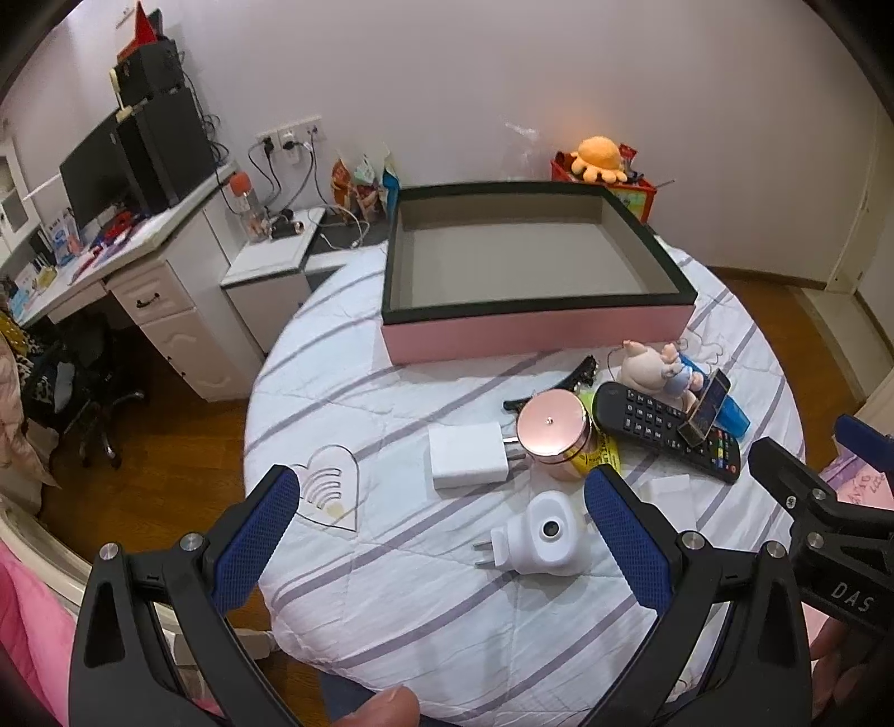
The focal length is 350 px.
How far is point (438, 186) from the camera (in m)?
0.391
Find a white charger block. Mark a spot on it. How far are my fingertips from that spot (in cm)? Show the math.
Where the fingertips would meet: pixel (438, 458), depth ≈ 13.1 cm
White charger block: pixel (467, 455), depth ≈ 21.8 cm
Forward = object depth - fingertip depth = 21.8 - 13.1 = 8.7 cm
Right of the fingertips ≈ 1.9 cm
Down from the fingertips ≈ 2.2 cm
Total distance = √(forward² + right² + down²) = √(8.7² + 1.9² + 2.2²) = 9.2 cm
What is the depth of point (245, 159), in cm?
93.6
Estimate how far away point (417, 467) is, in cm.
23.5
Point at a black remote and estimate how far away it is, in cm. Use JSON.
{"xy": [625, 412], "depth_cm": 21.7}
